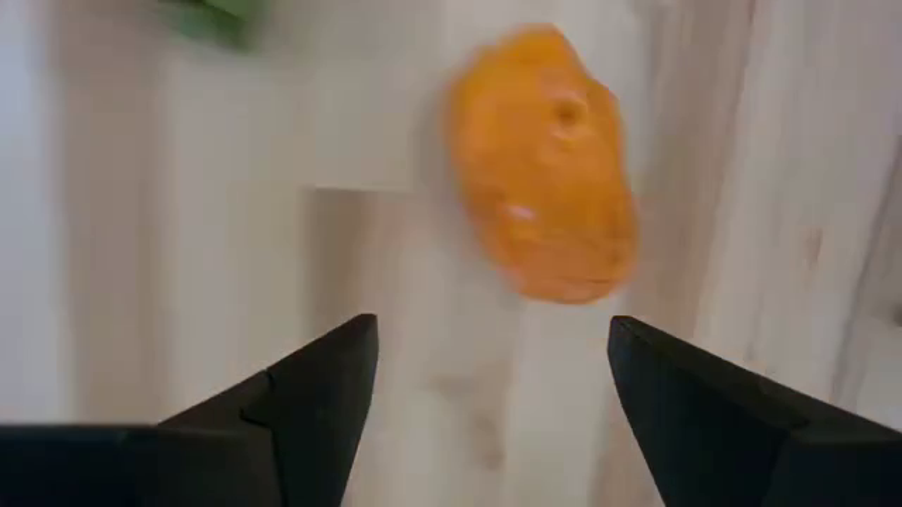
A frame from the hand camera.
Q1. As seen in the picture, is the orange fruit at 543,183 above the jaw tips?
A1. Yes.

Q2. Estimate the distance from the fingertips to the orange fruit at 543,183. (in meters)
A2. About 0.056 m.

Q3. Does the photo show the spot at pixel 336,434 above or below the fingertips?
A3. Below.

